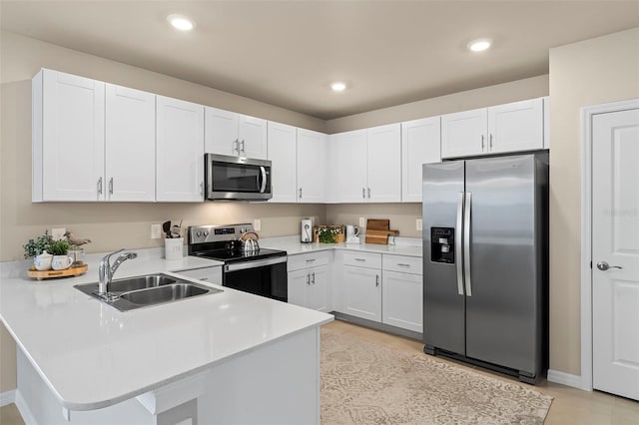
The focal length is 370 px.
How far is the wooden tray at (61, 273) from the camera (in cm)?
231.2
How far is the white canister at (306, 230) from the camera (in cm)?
458.2
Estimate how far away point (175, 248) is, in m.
3.197
